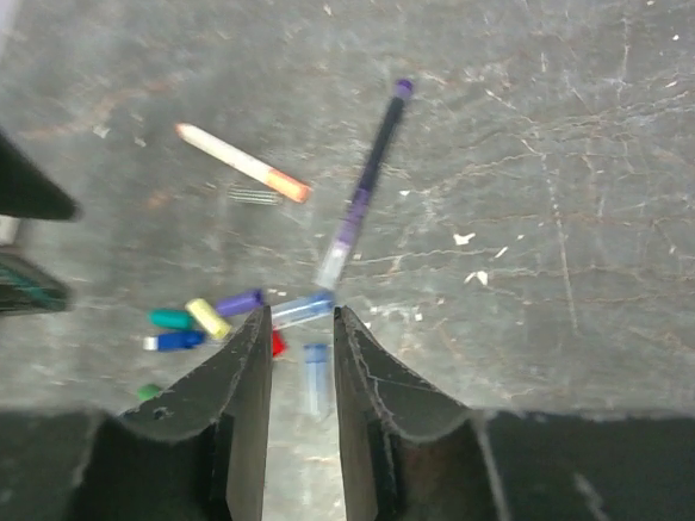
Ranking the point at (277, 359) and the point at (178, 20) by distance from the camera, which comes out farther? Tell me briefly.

It's the point at (178, 20).

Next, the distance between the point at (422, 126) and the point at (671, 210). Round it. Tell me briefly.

Best guess: 6 in.

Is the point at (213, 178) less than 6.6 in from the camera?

no

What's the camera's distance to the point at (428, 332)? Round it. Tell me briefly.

About 12 in.

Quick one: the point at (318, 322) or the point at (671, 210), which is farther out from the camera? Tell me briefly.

Probably the point at (318, 322).

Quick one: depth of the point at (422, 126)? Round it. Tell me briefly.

Estimated at 13 in.

